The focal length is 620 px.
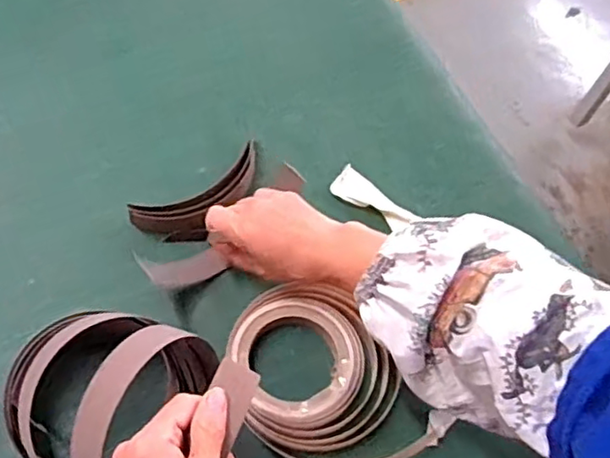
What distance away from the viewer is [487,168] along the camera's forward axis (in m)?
0.648

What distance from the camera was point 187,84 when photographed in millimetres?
682

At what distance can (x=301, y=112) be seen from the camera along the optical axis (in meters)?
0.659

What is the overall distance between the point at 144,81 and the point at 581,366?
0.518 metres

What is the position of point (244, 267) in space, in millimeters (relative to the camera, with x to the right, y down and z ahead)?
(-54, 36, 540)

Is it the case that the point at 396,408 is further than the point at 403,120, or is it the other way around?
the point at 403,120

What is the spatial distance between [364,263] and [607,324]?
6.70 inches

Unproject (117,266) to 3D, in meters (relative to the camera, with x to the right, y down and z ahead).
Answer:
(-0.179, 0.037, 0.572)

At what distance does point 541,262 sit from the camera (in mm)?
448

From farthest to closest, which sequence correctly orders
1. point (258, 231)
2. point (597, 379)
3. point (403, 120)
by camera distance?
point (403, 120) > point (258, 231) > point (597, 379)

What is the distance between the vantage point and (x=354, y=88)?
0.670 meters

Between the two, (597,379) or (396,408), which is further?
(396,408)

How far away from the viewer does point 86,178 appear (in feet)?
1.997

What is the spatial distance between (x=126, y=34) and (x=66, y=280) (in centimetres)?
30.1

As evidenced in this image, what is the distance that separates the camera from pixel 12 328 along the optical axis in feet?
1.764

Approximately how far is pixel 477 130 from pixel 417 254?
273 mm

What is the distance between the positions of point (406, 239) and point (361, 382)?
13.4cm

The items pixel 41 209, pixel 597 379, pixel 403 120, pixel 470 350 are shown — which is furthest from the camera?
pixel 403 120

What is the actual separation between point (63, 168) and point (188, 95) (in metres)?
0.156

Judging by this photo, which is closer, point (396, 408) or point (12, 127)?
point (396, 408)

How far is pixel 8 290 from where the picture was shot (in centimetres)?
55.0

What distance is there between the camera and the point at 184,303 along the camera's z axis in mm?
553

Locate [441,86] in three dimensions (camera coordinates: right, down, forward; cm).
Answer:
(14.1, -14.6, 69.2)
